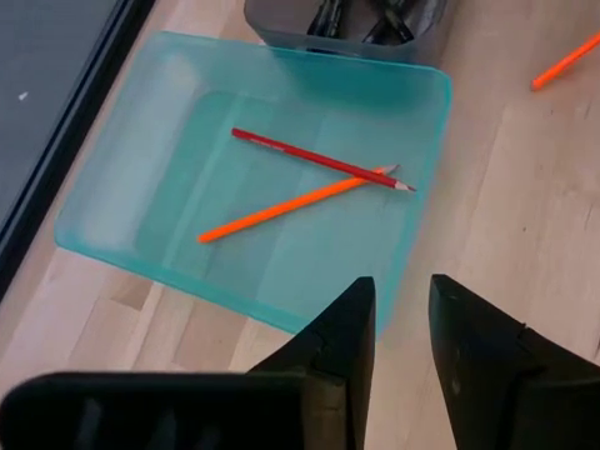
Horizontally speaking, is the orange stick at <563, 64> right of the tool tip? Yes.
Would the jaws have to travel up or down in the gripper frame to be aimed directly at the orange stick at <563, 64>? To aim directly at the orange stick at <563, 64>, the end effector must shift, in its own frame, up.
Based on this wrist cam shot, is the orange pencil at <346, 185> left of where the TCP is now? Yes.
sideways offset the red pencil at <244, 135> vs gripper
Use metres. The sideways correction needed to align the end effector with the red pencil at <244, 135> is 0.110 m left.
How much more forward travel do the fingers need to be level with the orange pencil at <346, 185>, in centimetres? Counting only the direction the gripper points, the orange pencil at <346, 185> is ahead of the jaw tips by 21.6 cm.
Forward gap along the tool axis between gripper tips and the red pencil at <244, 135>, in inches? The along-axis distance from the fingertips to the red pencil at <244, 135> works out to 10.4 in.
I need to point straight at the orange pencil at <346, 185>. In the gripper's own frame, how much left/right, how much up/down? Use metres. In gripper coordinates, pointing the fingers straight at the orange pencil at <346, 185> calls for a shift of 0.019 m left and 0.022 m down.
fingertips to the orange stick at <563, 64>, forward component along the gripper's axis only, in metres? The fingertips would come level with the orange stick at <563, 64> after a forward move of 0.237 m.
